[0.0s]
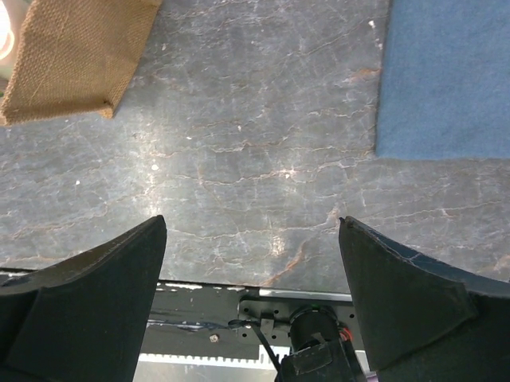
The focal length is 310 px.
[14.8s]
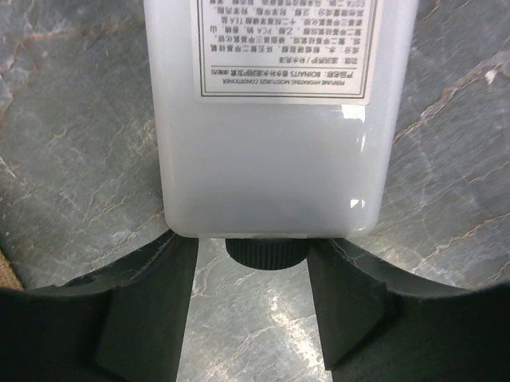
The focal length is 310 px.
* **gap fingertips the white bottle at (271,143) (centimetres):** 6.3
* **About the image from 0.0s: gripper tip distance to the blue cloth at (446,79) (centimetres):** 29.2
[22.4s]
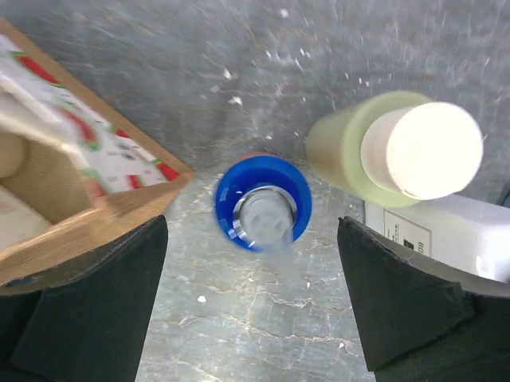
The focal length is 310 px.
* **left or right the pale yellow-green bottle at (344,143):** right
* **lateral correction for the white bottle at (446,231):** right
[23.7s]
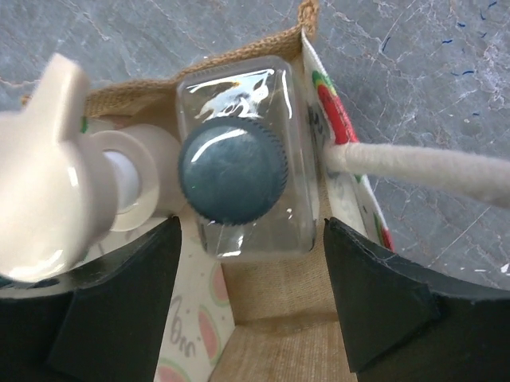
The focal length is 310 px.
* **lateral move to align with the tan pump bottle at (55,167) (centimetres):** left 4.8
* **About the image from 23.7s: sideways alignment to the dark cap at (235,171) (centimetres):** left 0.4
